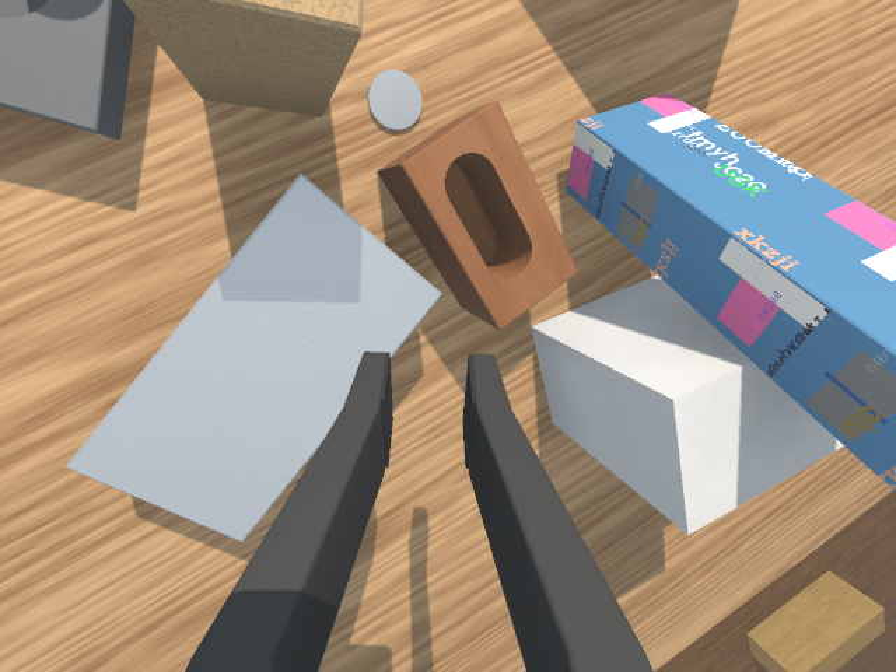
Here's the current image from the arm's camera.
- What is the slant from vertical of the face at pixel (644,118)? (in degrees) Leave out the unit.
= 32
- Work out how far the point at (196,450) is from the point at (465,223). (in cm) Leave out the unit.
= 12.7
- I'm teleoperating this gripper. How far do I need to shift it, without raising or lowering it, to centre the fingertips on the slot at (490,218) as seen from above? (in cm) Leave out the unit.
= 5.4
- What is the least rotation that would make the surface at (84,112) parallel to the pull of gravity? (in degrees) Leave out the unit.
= 90
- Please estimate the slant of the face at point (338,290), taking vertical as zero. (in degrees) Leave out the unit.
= 90
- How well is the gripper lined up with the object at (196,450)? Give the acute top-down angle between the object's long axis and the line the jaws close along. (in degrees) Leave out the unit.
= 50
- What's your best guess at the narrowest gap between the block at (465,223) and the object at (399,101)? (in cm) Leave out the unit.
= 0.7
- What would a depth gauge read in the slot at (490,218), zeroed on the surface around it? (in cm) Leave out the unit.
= 3.0
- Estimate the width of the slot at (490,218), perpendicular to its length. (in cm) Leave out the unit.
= 1.9
